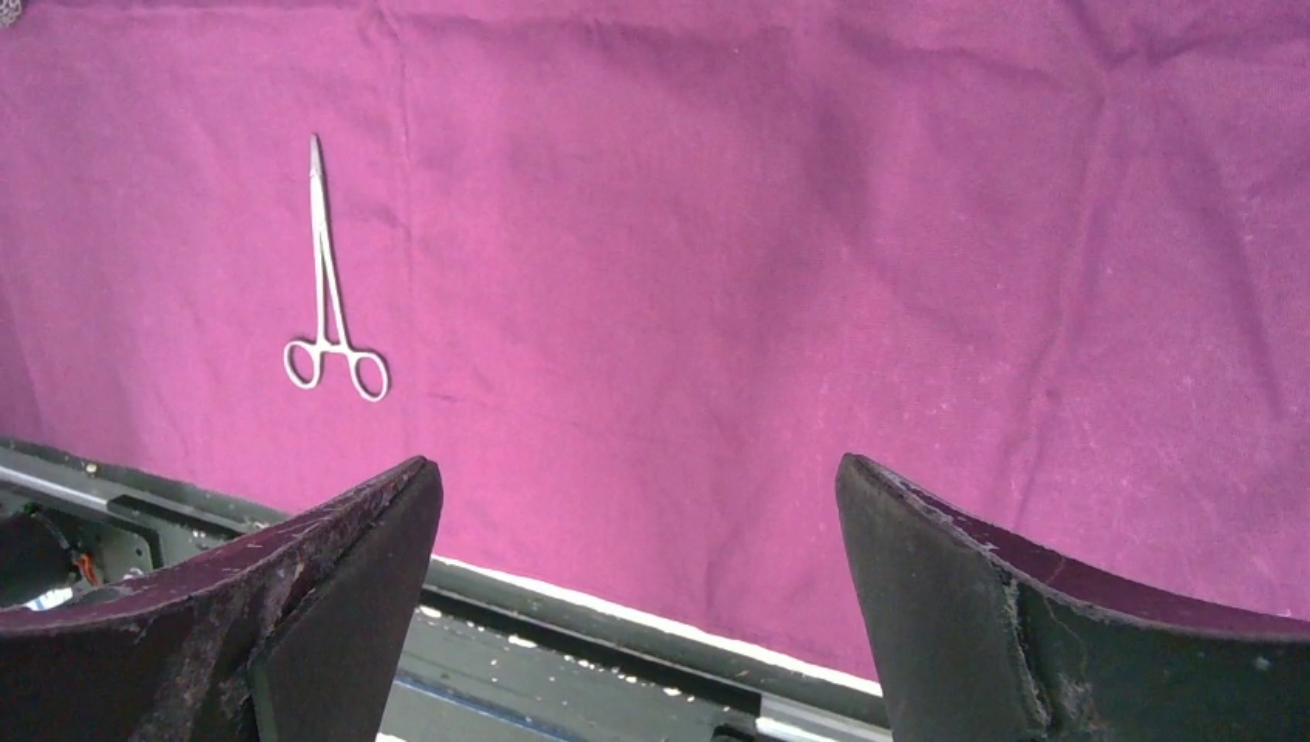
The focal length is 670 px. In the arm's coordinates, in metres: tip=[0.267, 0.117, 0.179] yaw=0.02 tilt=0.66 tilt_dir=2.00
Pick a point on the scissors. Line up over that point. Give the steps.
Scissors: pixel (325, 347)
Spot straight below the gripper: (751, 329)
Gap right in the image ≈ -0.240 m
Gap up in the image ≈ -0.026 m
Image right, in the arm's axes = (cos(yaw), sin(yaw)) = (cos(0.02), sin(0.02)) = (1.000, 0.020)
Image up, in the arm's axes = (-sin(yaw), cos(yaw)) = (-0.020, 1.000)
Move = gap right * image right + gap up * image up = -0.240 * (1.000, 0.020) + (-0.026) * (-0.020, 1.000) = (-0.239, -0.031) m
Goal = tip + move = (0.267, 0.117) + (-0.239, -0.031) = (0.028, 0.086) m
Distance to move = sqrt((-0.239)^2 + (-0.031)^2) = 0.241 m
Lined up to begin with (within 0.02 m)? 0.241 >= 0.02, so no
